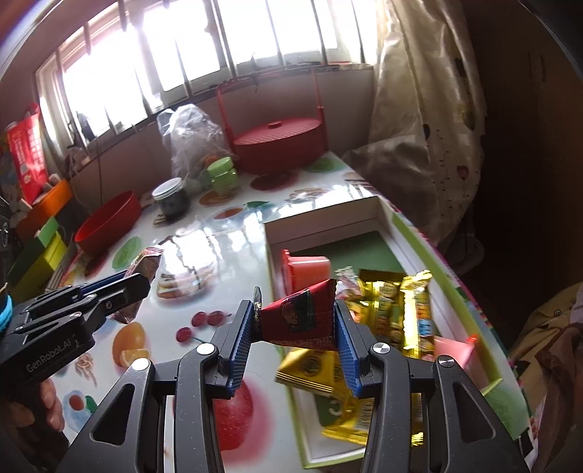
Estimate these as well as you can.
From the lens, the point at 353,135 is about 65.1 cm away.
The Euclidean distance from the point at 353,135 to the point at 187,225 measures 58.5 cm.
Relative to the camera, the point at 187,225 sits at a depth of 37.2 cm.
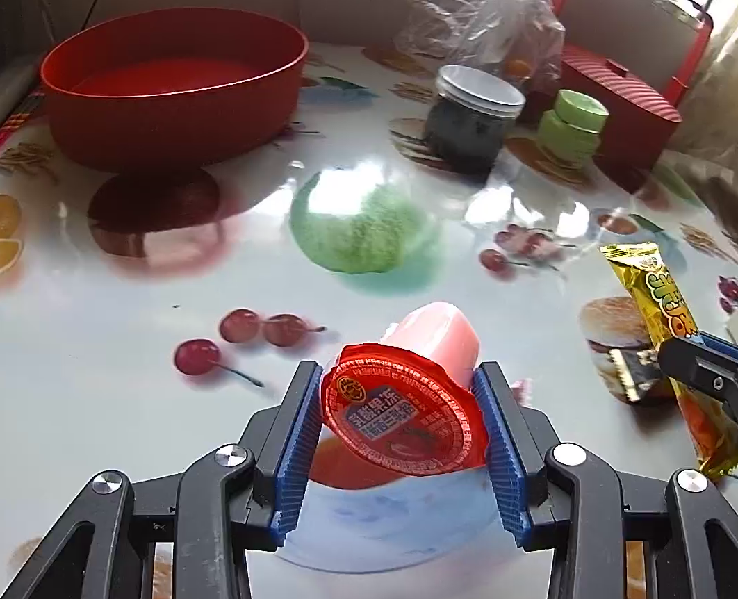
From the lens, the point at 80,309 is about 17.1 cm away.
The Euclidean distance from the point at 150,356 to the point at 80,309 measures 4.7 cm.
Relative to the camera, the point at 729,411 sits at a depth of 13.2 cm.
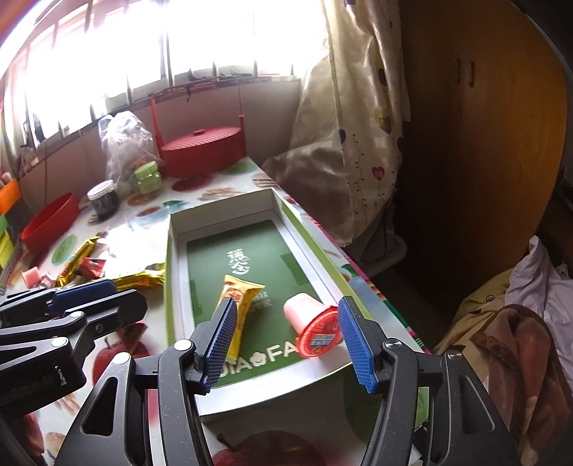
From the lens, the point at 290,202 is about 35.0 cm away.
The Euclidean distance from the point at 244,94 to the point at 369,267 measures 70.6 cm.
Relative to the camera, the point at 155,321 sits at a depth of 18.7 cm.
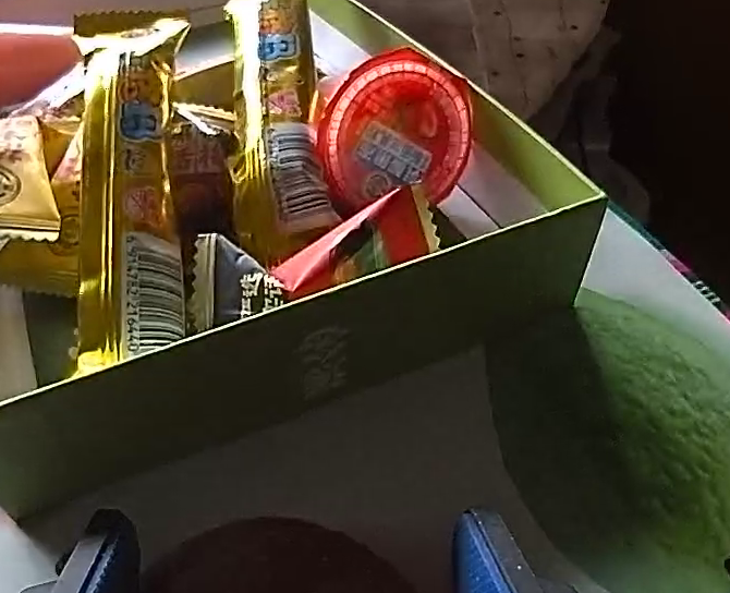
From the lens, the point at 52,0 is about 26.6 cm away.
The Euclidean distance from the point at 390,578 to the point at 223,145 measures 12.0 cm.
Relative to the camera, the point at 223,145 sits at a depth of 17.9 cm.
